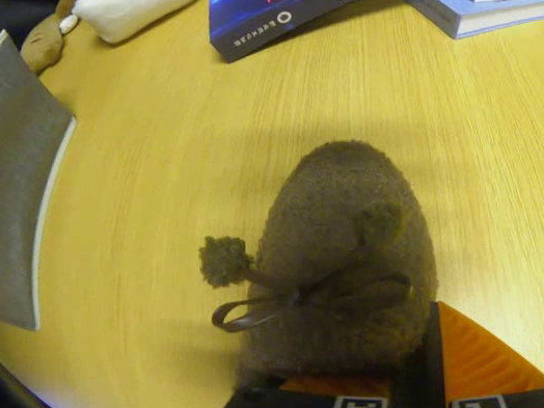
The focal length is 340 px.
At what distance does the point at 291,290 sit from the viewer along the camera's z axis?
129mm

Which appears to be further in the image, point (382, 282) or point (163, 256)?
point (163, 256)

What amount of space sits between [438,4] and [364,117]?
0.543 ft

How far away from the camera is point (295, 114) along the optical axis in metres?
0.262

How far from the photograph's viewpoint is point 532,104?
0.669ft

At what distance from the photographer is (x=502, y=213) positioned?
18.2 cm

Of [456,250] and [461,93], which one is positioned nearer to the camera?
[456,250]

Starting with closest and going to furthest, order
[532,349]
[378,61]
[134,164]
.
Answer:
[532,349], [378,61], [134,164]

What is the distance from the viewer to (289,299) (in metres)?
0.127

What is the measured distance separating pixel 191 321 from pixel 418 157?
20.8 centimetres

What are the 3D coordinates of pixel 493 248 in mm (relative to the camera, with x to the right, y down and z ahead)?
(133, 35, 176)

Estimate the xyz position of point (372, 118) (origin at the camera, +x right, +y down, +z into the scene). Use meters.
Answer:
(0.073, -0.074, 0.241)

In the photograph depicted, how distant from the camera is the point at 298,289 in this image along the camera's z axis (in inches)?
5.03

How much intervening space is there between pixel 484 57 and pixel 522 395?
1.012ft

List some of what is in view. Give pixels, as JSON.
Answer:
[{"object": "fuzzy brown slipper-style shoe", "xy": [346, 254]}]

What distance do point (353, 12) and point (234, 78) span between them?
0.153 m

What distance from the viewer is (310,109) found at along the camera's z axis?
26.0cm

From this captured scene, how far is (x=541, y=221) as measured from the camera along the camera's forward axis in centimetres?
17.0
